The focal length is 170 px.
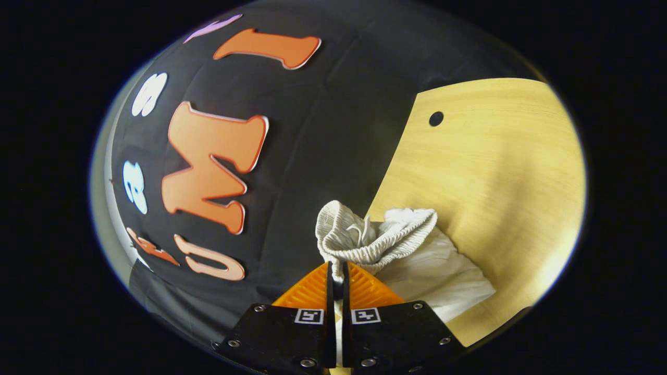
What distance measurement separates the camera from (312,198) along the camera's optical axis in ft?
1.638

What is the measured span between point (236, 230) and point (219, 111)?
1.358 feet

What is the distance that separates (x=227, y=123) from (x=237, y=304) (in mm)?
898

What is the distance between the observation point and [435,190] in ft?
1.016

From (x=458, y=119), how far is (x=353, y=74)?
12.50 inches

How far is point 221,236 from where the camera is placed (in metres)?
0.463

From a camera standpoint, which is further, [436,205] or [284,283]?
[284,283]

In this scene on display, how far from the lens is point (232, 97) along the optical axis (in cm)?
30.2

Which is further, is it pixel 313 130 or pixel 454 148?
pixel 313 130

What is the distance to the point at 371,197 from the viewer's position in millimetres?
565

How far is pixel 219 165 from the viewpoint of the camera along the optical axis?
365 mm

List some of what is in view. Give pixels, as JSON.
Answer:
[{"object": "finely ribbed elastic waistband", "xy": [380, 234]}]

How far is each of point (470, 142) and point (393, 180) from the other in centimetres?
27.9

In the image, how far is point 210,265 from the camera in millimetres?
492

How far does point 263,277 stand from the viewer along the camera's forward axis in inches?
23.19

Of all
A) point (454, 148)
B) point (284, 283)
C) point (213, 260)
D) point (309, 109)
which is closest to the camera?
point (454, 148)

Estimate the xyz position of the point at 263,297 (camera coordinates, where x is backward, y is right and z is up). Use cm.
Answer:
(-59.5, -34.1, -57.9)

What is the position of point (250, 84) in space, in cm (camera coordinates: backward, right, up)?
(-30.3, -21.5, 31.2)
